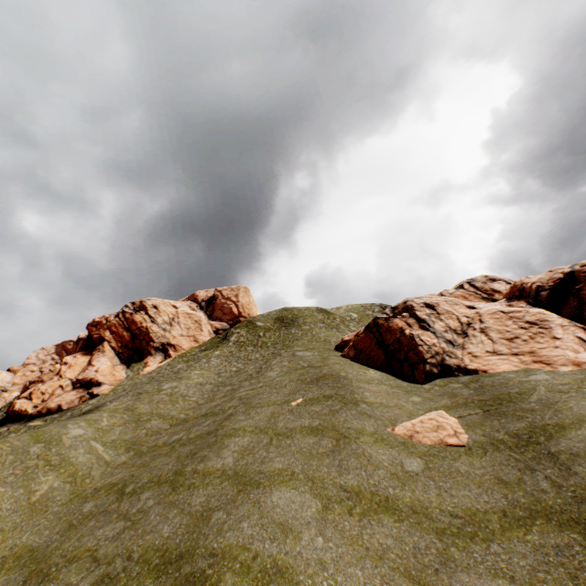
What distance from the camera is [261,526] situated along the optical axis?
27.2 feet

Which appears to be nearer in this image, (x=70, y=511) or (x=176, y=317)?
(x=70, y=511)

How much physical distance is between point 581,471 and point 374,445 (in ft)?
20.0

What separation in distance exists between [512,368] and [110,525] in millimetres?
19941

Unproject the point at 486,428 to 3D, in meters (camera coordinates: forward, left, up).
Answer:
(11.64, -7.69, -5.40)

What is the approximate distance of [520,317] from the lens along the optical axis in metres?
19.5

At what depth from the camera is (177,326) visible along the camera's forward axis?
1817 inches

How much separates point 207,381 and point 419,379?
1919cm

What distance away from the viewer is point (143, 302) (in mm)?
46375

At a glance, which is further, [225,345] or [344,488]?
[225,345]

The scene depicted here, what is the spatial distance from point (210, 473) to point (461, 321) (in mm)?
19521

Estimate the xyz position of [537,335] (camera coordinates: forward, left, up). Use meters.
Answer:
(17.59, -14.65, -2.56)

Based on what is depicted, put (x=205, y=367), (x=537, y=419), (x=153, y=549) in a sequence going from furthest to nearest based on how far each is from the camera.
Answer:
1. (x=205, y=367)
2. (x=537, y=419)
3. (x=153, y=549)

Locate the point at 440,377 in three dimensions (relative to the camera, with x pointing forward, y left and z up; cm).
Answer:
(1834, -926, -530)

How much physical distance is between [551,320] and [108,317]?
169ft

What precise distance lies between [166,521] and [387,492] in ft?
24.1

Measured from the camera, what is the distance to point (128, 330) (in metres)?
43.2

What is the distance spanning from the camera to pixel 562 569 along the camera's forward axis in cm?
623

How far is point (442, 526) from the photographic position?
8.02 m

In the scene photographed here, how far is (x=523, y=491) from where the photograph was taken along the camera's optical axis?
837 cm

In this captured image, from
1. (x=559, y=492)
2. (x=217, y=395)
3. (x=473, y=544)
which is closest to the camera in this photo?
(x=473, y=544)

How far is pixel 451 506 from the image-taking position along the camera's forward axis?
8.59 m
